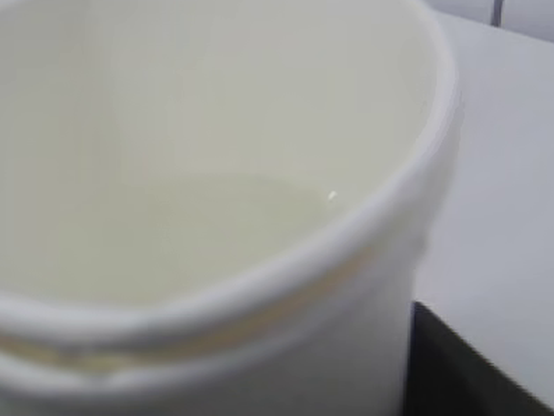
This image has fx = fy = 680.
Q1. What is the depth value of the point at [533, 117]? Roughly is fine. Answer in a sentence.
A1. It's 33 cm away.

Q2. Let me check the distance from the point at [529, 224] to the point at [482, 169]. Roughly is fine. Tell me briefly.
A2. Straight line: 4 cm.

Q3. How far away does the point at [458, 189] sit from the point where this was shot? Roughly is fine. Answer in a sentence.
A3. It's roughly 29 cm from the lens.

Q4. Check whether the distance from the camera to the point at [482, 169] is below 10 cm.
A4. no

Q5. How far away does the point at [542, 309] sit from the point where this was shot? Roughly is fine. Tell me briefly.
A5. 23 cm, roughly.

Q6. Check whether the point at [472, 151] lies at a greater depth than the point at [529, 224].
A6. yes

